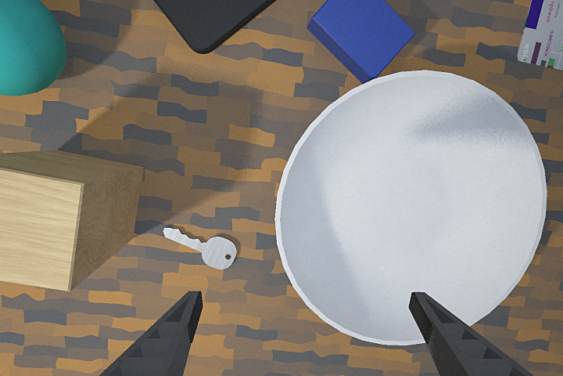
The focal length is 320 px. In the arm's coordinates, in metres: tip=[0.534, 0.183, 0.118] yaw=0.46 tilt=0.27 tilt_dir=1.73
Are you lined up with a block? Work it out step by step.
Block: pixel (38, 215)
Where the gripper would land: (284, 234)
Gap right in the picture ≈ -0.110 m
Gap up in the picture ≈ 0.026 m
Picture right, in the arm's axes = (cos(yaw), sin(yaw)) = (cos(0.46), sin(0.46)) = (0.896, 0.444)
Picture up, in the arm's axes = (-sin(yaw), cos(yaw)) = (-0.444, 0.896)
Move = gap right · picture right + gap up · picture up = -0.110 · (0.896, 0.444) + 0.026 · (-0.444, 0.896) = (-0.110, -0.026) m
New position = tip + move = (0.534, 0.183) + (-0.110, -0.026) = (0.424, 0.157) m
Distance to move = √((-0.110)² + (-0.026)²) = 0.113 m
Lined up (within 0.02 m)? 0.113 ≥ 0.02, so no
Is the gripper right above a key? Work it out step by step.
Key: pixel (208, 248)
Where the gripper would land: (284, 234)
Gap right in the picture ≈ -0.050 m
Gap up in the picture ≈ -0.016 m
Picture right, in the arm's axes = (cos(yaw), sin(yaw)) = (cos(0.46), sin(0.46)) = (0.896, 0.444)
Picture up, in the arm's axes = (-sin(yaw), cos(yaw)) = (-0.444, 0.896)
Move = gap right · picture right + gap up · picture up = -0.050 · (0.896, 0.444) + (-0.016) · (-0.444, 0.896) = (-0.038, -0.037) m
New position = tip + move = (0.534, 0.183) + (-0.038, -0.037) = (0.496, 0.146) m
Distance to move = √((-0.038)² + (-0.037)²) = 0.053 m
Lined up (within 0.02 m)? 0.053 ≥ 0.02, so no
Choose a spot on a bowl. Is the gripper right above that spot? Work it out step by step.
Bowl: pixel (410, 204)
Where the gripper would land: (284, 234)
Gap right in the picture ≈ 0.091 m
Gap up in the picture ≈ 0.012 m
Picture right, in the arm's axes = (cos(yaw), sin(yaw)) = (cos(0.46), sin(0.46)) = (0.896, 0.444)
Picture up, in the arm's axes = (-sin(yaw), cos(yaw)) = (-0.444, 0.896)
Move = gap right · picture right + gap up · picture up = 0.091 · (0.896, 0.444) + 0.012 · (-0.444, 0.896) = (0.076, 0.051) m
New position = tip + move = (0.534, 0.183) + (0.076, 0.051) = (0.610, 0.234) m
Distance to move = √(0.076² + 0.051²) = 0.092 m
Lined up (within 0.02 m)? 0.092 ≥ 0.02, so no
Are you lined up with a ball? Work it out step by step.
Ball: pixel (5, 45)
Where the gripper would land: (284, 234)
Gap right in the picture ≈ -0.133 m
Gap up in the picture ≈ 0.101 m
Picture right, in the arm's axes = (cos(yaw), sin(yaw)) = (cos(0.46), sin(0.46)) = (0.896, 0.444)
Picture up, in the arm's axes = (-sin(yaw), cos(yaw)) = (-0.444, 0.896)
Move = gap right · picture right + gap up · picture up = -0.133 · (0.896, 0.444) + 0.101 · (-0.444, 0.896) = (-0.164, 0.031) m
New position = tip + move = (0.534, 0.183) + (-0.164, 0.031) = (0.370, 0.214) m
Distance to move = √((-0.164)² + 0.031²) = 0.167 m
Lined up (within 0.02 m)? 0.167 ≥ 0.02, so no
